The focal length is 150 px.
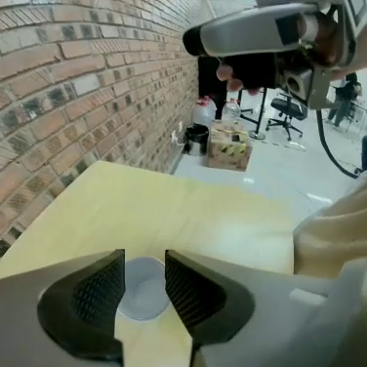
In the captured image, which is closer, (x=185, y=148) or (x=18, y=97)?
(x=18, y=97)

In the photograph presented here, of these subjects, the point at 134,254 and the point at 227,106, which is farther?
the point at 227,106

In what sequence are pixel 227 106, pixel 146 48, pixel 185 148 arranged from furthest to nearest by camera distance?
pixel 227 106
pixel 185 148
pixel 146 48

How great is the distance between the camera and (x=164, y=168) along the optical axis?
4.128 ft

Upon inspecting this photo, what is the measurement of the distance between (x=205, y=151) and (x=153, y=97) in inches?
40.66

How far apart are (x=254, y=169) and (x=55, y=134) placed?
176.8 cm

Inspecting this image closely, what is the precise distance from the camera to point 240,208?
0.343 m

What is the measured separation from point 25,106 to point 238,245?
573 millimetres

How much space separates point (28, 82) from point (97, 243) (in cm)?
43.0

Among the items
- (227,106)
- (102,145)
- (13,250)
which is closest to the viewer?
(13,250)

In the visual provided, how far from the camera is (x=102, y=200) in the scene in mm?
347

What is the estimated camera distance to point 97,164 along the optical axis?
46.1 cm

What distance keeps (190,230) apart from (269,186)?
1.446 metres

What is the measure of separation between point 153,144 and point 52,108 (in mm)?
706

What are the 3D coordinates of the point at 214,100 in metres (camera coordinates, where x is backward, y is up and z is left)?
(-2.090, 1.234, -0.507)

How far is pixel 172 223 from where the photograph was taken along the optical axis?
0.310 meters

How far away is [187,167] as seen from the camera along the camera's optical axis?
1639 millimetres

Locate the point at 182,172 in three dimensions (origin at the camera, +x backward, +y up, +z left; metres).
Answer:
(-1.575, 0.119, 0.003)

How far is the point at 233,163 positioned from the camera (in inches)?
61.05

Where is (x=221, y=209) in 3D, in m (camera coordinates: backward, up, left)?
(-0.340, -0.058, -0.086)

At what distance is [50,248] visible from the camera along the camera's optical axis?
0.233 meters

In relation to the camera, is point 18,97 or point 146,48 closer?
point 18,97

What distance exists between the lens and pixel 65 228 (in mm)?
276
